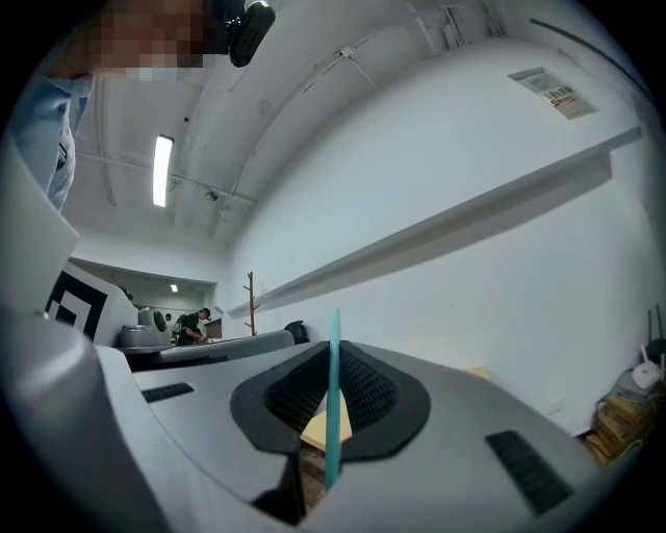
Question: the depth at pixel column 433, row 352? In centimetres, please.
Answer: 69 centimetres or so.

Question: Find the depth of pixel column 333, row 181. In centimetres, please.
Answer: Pixel column 333, row 181 sits about 118 centimetres away.

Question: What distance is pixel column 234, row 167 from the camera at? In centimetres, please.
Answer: Roughly 191 centimetres.

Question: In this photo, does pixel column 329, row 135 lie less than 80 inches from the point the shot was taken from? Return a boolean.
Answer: True

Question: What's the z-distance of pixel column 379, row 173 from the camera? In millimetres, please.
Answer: Roughly 901 millimetres.

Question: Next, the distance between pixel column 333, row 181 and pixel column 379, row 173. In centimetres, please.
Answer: About 41 centimetres, straight-line.

